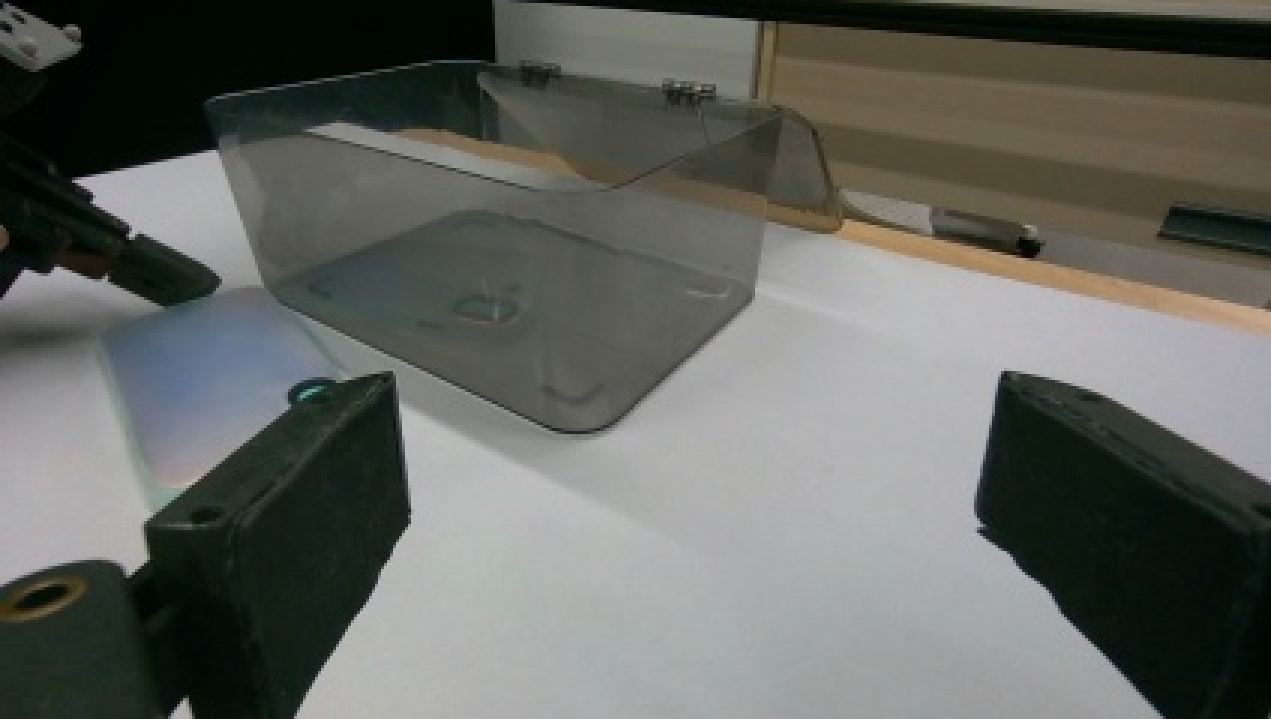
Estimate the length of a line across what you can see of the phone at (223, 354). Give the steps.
Physical size ≈ 9.0 cm
Edges: (127, 424), (283, 311)
Size in pixels = √((283 - 127)² + (424 - 311)²) = 193 px
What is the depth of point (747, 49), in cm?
136.3
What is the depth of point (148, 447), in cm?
24.1
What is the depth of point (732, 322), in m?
0.331
